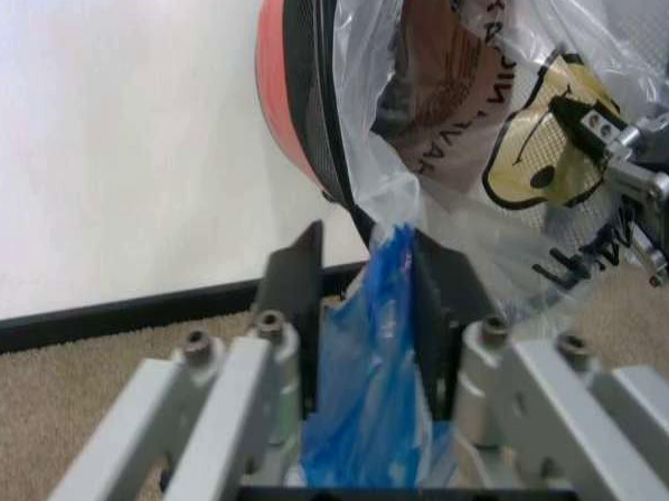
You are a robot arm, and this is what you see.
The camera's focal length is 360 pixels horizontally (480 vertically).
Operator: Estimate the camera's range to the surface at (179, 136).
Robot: 45.9 cm.
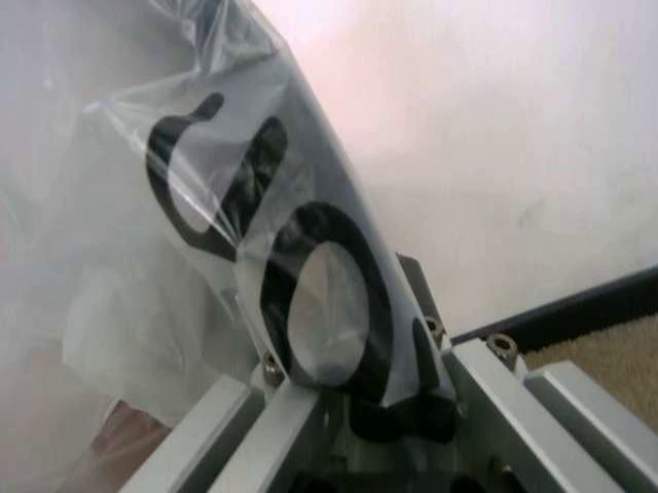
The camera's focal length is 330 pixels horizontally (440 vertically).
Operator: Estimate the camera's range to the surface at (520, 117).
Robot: 34.2 cm.
